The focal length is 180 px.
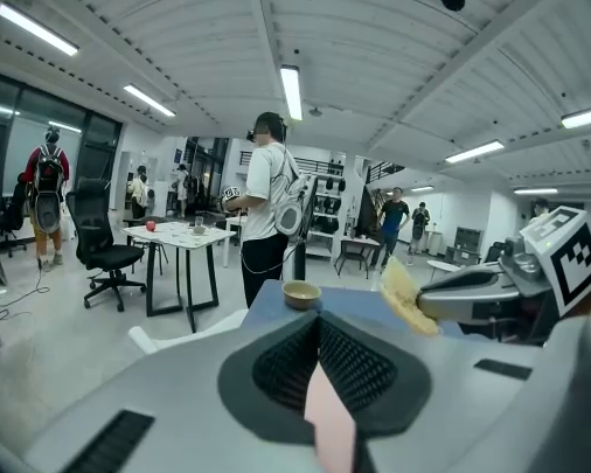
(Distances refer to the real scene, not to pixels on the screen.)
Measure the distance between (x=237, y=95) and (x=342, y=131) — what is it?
6.950ft

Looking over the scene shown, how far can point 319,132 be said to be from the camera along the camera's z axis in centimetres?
342.0

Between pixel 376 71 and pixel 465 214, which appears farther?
pixel 465 214

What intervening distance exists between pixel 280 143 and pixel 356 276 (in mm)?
2645

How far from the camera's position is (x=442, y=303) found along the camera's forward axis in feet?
0.45

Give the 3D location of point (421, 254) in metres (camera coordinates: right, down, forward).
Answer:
(3.768, 0.591, 4.557)

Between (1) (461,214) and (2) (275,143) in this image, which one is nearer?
(2) (275,143)

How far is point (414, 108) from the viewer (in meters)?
1.69

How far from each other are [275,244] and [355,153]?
349.5 centimetres

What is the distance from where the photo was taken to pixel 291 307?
1.604ft

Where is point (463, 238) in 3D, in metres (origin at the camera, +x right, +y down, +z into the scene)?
(4.321, 0.143, 3.424)

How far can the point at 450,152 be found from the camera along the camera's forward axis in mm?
2611

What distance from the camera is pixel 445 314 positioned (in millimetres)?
136

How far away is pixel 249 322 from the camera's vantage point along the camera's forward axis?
397mm

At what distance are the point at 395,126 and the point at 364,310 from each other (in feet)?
9.88

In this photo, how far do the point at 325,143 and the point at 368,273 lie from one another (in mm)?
2953

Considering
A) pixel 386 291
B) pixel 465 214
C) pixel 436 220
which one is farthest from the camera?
pixel 436 220

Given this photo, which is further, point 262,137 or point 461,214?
point 461,214

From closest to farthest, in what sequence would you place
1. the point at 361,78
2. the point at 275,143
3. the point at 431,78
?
the point at 275,143 → the point at 431,78 → the point at 361,78

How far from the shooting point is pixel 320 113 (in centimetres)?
213.2

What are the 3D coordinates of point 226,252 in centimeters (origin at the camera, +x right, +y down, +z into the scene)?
(-104.2, 25.2, 258.8)

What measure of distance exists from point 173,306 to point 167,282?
1.930 feet

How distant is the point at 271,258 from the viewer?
1032mm
